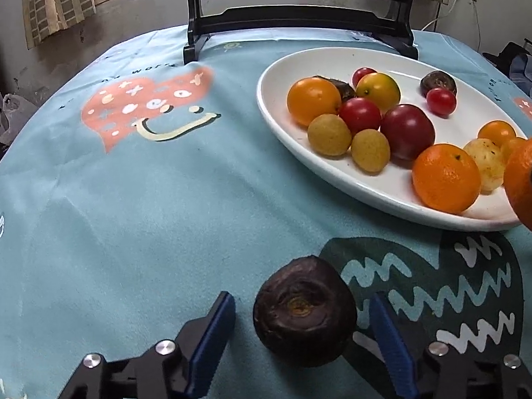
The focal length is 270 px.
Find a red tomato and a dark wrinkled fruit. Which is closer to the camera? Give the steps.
Red tomato: at (440, 100), depth ≈ 21.7 cm
Dark wrinkled fruit: at (305, 312), depth ≈ 10.4 cm
Compare the depths: 10.4 < 21.7
Closer: dark wrinkled fruit
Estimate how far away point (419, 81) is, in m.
0.260
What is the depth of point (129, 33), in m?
0.668
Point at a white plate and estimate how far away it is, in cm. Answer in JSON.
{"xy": [307, 63], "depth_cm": 23.1}
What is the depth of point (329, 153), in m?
0.165
